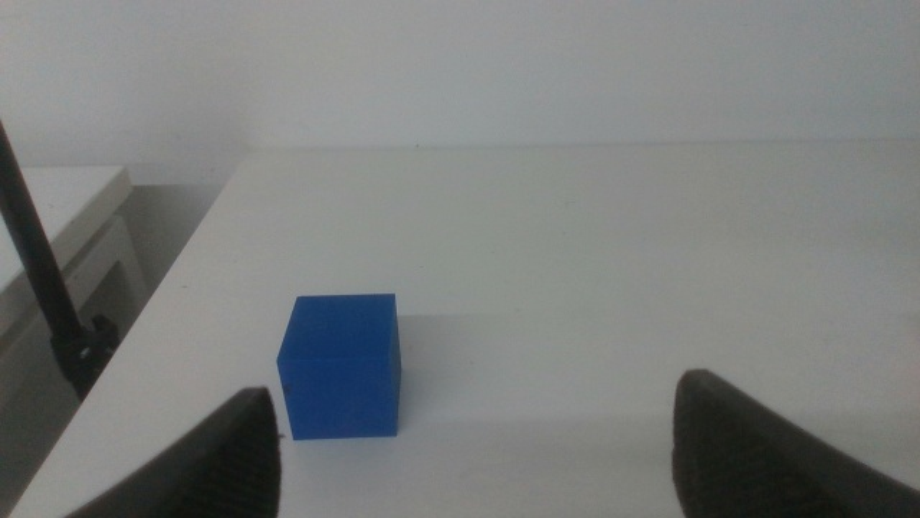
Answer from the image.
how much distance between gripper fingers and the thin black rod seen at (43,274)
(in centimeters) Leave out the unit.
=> 44.2
